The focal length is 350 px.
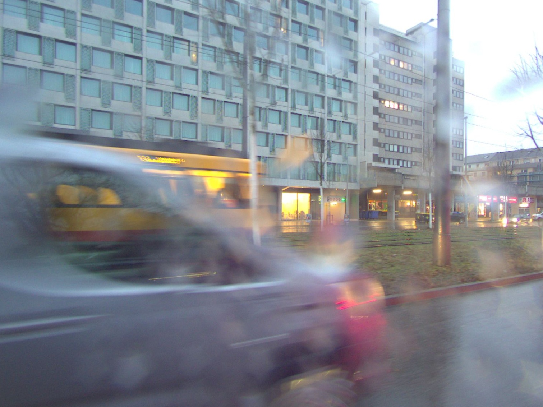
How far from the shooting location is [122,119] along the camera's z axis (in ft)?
114

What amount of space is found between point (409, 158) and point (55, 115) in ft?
208

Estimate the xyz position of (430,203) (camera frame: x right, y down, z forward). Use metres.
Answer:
(3.76, 0.01, 8.34)

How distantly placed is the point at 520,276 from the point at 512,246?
19.6ft

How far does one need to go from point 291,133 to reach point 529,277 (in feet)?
126

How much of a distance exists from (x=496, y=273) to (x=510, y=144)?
20.2 ft

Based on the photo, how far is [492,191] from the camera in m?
69.0

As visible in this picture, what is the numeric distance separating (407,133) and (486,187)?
18.1 metres

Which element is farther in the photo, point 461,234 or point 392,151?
point 392,151

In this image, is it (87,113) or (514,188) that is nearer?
(87,113)

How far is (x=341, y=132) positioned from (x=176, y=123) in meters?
22.7

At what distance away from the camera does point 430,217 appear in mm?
8432

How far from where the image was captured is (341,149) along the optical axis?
48.4 m

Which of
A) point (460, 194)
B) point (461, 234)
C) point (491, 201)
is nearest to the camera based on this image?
point (461, 234)

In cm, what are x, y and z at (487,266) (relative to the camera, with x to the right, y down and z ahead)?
(483, 136, 789)

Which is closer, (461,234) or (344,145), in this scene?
(461,234)

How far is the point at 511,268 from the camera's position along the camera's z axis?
7.73 meters

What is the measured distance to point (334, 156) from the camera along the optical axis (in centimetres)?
4787

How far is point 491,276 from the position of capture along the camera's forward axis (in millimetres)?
6959

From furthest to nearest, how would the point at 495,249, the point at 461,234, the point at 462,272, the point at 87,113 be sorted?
1. the point at 87,113
2. the point at 461,234
3. the point at 495,249
4. the point at 462,272

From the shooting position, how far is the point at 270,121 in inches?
235

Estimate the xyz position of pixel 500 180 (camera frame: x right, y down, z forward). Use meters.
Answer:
(20.12, -1.96, 31.00)

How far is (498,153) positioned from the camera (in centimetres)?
3102
